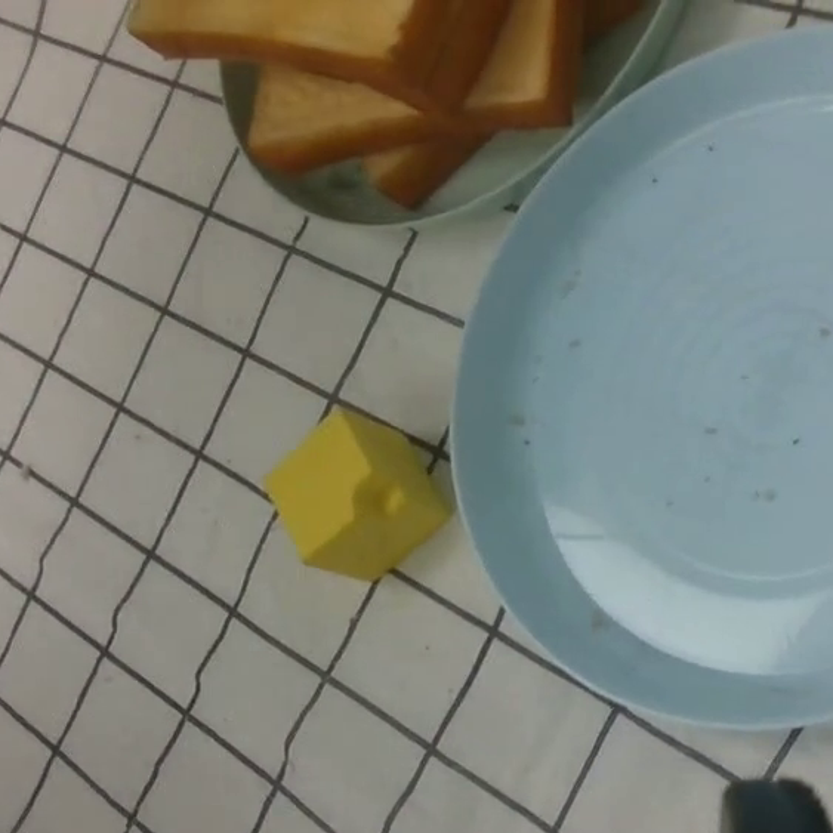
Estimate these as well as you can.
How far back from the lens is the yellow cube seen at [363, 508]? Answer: Looks like 39.2 cm.
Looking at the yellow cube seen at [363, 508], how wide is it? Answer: 4.8 cm
